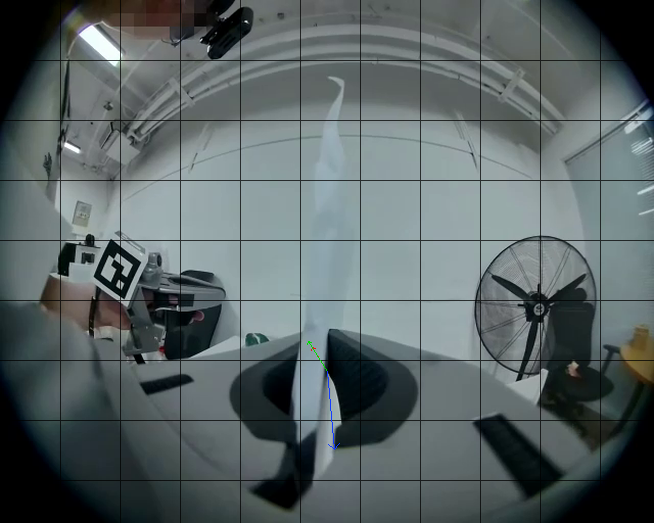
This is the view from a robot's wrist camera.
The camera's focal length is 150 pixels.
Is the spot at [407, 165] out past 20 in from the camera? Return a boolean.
true
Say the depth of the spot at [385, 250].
approx. 32.5 in
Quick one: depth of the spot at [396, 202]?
approx. 33.1 in
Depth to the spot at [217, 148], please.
approx. 42.4 in
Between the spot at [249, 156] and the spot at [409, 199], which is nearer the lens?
the spot at [409, 199]
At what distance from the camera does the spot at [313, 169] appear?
approx. 36.4 in
